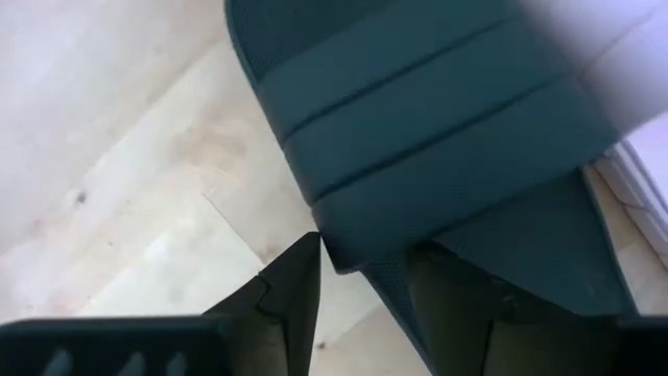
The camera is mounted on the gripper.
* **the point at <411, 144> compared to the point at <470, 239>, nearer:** point at <411, 144>
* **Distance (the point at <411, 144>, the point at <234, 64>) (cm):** 9.3
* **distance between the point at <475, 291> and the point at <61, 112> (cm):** 19.5
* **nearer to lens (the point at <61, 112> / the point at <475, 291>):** point at <475, 291>
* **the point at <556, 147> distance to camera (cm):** 10.5
